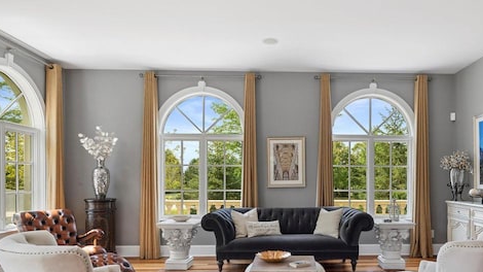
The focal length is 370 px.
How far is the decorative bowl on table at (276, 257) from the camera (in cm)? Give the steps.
Endpoints: (257, 254), (291, 254)
Real size ~ 37.6 cm
Apparent size = 291 - 257 = 34 px
Distance from the camera = focal length * real size / apparent size = 370 * 37.6 / 34 = 409.2 cm
